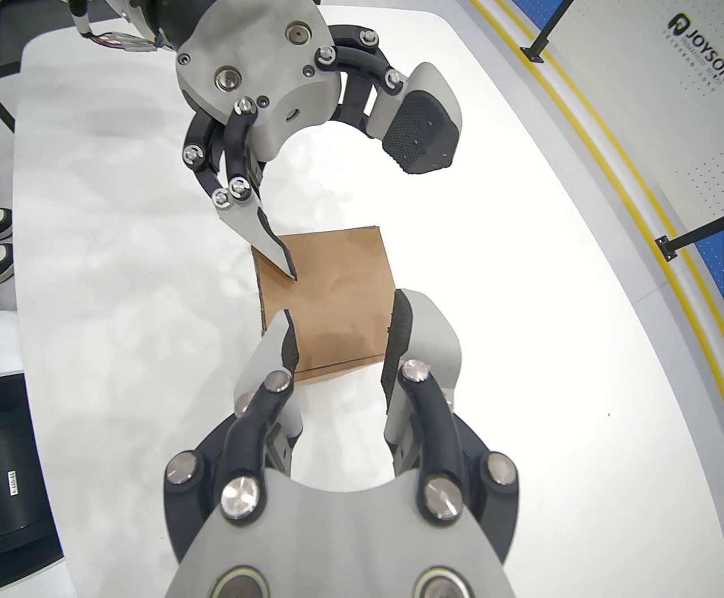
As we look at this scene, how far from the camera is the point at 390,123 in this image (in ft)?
0.483

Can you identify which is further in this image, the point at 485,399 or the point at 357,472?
the point at 485,399

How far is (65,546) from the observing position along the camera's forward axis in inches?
6.44

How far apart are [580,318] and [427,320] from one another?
1.046 ft

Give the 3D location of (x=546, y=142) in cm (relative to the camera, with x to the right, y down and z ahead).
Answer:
(109.8, -84.0, 139.8)

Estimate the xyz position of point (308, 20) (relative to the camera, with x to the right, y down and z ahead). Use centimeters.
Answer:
(-1.8, -13.2, 12.1)

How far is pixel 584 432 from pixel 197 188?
0.453 m

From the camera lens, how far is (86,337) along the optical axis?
20.5 cm

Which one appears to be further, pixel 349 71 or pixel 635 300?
pixel 635 300

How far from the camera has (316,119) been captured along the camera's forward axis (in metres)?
0.158

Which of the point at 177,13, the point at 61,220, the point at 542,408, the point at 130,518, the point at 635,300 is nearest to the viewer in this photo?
the point at 177,13

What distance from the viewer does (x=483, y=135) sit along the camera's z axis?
366 mm

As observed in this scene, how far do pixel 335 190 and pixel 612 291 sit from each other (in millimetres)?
372

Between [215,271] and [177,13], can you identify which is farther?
[215,271]

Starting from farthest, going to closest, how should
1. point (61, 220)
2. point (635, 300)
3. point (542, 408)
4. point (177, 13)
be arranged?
point (635, 300)
point (542, 408)
point (61, 220)
point (177, 13)

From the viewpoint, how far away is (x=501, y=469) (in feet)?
0.210

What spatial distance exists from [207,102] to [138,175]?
0.600 ft

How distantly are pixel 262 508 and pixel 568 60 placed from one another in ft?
8.179

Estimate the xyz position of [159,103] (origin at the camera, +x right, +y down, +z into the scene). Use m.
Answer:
(-0.198, -0.205, 0.276)

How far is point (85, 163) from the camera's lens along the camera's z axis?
9.54 inches

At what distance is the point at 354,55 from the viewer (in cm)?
12.4

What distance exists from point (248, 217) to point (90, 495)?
21.8 cm

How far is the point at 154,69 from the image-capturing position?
0.946 ft
